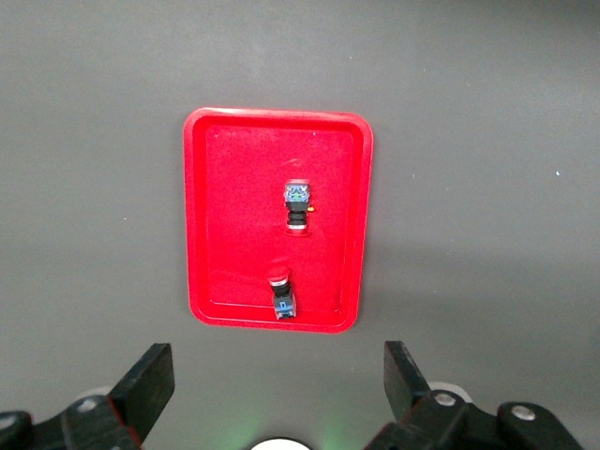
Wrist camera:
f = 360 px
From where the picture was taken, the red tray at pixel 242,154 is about 21.2 inches away.
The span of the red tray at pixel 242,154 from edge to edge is 10.4 inches.
